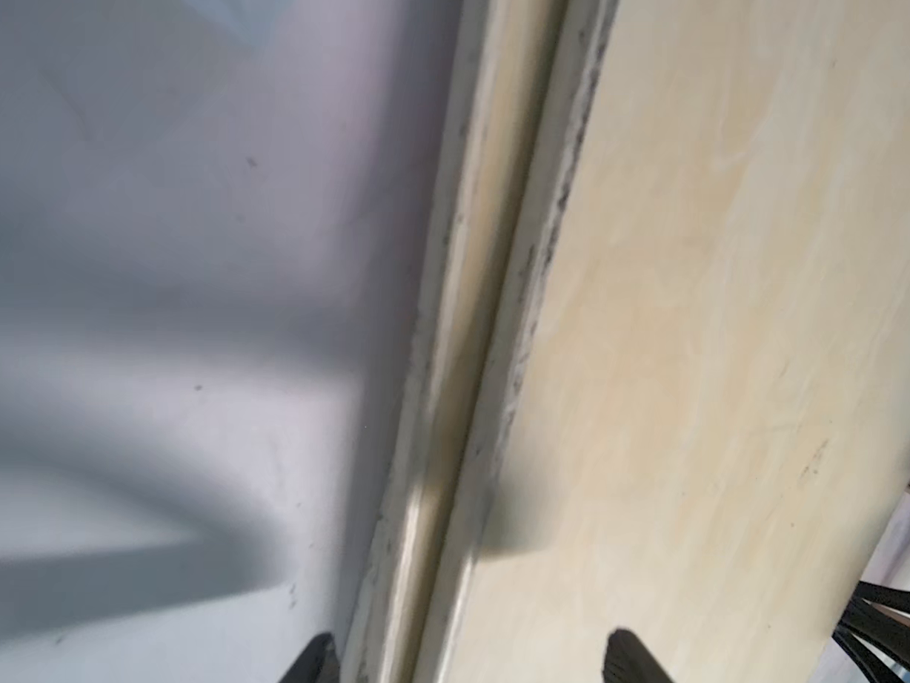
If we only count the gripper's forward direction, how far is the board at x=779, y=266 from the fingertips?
2.5 inches
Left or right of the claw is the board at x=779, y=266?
Right
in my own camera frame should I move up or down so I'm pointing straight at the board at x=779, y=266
Up
